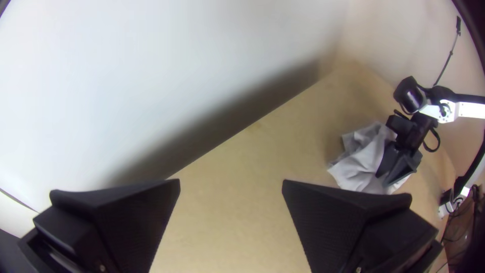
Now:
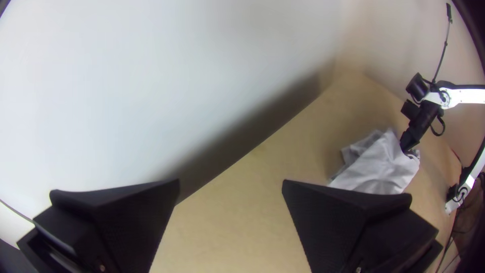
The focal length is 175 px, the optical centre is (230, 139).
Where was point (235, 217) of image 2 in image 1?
[226, 199]
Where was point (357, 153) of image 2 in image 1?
[359, 142]
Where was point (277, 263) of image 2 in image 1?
[270, 252]
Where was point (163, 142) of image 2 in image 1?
[152, 115]
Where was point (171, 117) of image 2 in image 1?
[162, 87]
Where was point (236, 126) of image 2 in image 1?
[230, 104]
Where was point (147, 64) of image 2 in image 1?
[142, 28]
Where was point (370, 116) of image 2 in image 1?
[370, 106]
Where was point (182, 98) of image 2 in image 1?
[175, 68]
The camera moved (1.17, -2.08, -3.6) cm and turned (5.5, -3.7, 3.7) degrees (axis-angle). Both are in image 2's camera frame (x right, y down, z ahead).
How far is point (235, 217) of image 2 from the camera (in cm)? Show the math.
Match in image 1: (226, 199)
Lens distortion: too large to triangulate
Depth ≈ 37.3 cm
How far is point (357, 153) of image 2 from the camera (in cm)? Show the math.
Match in image 1: (359, 142)
Lens distortion: too large to triangulate
Depth ≈ 35.9 cm
